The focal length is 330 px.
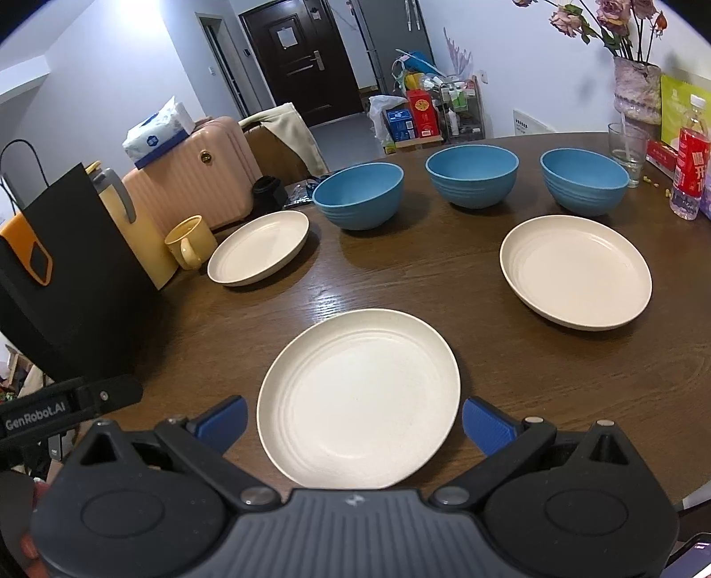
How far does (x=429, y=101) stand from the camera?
1612mm

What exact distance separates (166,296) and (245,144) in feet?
1.266

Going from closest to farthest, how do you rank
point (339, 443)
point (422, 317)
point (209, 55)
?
1. point (339, 443)
2. point (422, 317)
3. point (209, 55)

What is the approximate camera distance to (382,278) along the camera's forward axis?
0.430 m

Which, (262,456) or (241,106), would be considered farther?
(241,106)

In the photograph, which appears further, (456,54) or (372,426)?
(456,54)

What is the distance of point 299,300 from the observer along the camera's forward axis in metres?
0.449

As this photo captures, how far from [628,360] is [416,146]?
1.934 m

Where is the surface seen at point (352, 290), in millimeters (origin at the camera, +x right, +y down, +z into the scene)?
(-6, -39, 433)

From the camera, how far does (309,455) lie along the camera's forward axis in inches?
11.24

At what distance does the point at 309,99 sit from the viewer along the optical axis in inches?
157.84

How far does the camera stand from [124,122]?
2004 mm

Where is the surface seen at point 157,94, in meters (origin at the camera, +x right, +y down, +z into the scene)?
(-1.691, -1.914, 1.917)

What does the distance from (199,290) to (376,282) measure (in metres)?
0.340

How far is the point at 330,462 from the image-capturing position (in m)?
0.277

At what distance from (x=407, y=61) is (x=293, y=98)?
2.621 metres

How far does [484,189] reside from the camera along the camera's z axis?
0.411 meters
